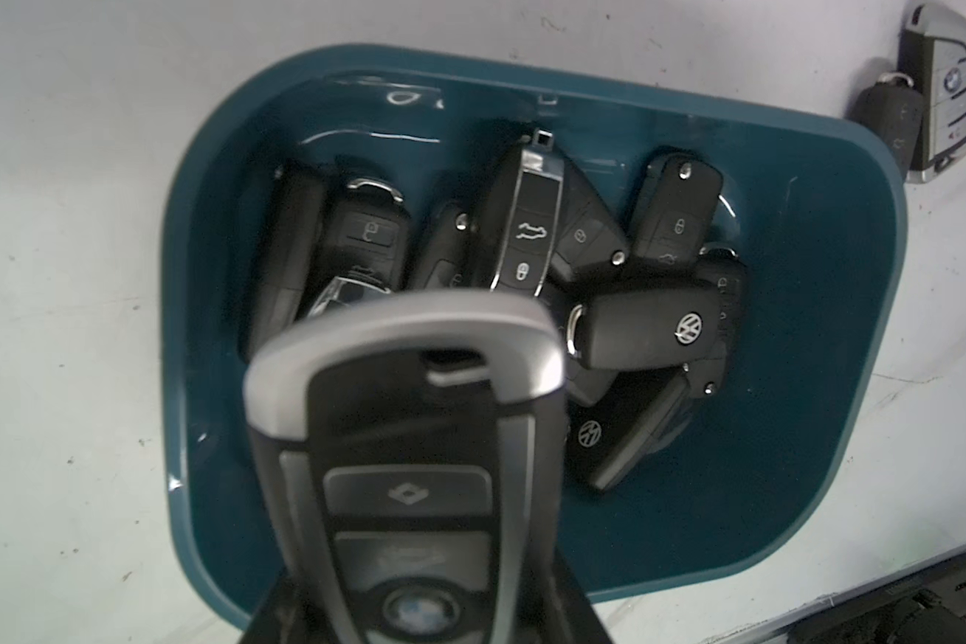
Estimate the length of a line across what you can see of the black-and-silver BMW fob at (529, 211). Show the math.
True size ≈ 2.6 cm
Edge pixels: (480, 204), (558, 216)
Size in pixels = √((558 − 480)² + (216 − 204)²) = 79 px
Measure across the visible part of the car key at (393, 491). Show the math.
True size ≈ 3.8 cm
Edge pixels: (264, 499), (560, 482)
Size in pixels = √((560 − 264)² + (499 − 482)²) = 296 px
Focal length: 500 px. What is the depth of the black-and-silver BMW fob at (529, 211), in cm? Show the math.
Depth = focal length × true size ÷ size in pixels = 500 × 2.6 ÷ 79 = 16.5 cm
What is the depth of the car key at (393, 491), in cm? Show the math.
Depth = focal length × true size ÷ size in pixels = 500 × 3.8 ÷ 296 = 6.4 cm
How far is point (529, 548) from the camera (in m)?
0.065
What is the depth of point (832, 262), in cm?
19.3
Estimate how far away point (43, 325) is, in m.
0.167
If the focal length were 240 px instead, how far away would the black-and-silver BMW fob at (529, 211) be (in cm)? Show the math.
Depth = focal length × true size ÷ size in pixels = 240 × 2.6 ÷ 79 = 7.9 cm
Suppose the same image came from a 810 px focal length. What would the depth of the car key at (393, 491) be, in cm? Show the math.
Depth = focal length × true size ÷ size in pixels = 810 × 3.8 ÷ 296 = 10.4 cm
